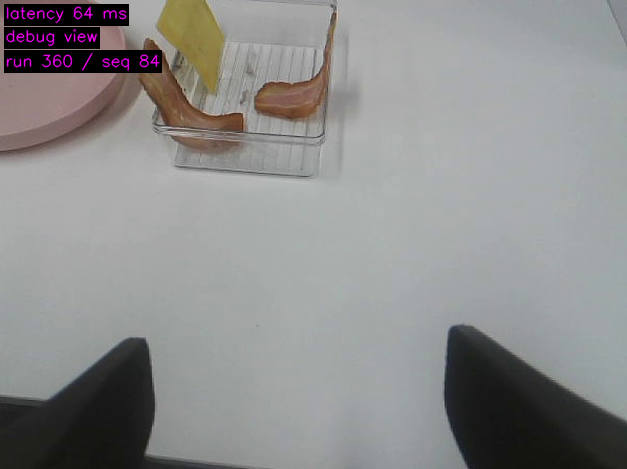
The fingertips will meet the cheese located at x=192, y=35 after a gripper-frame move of 77 mm to the left, 69 mm up and 385 mm forward.
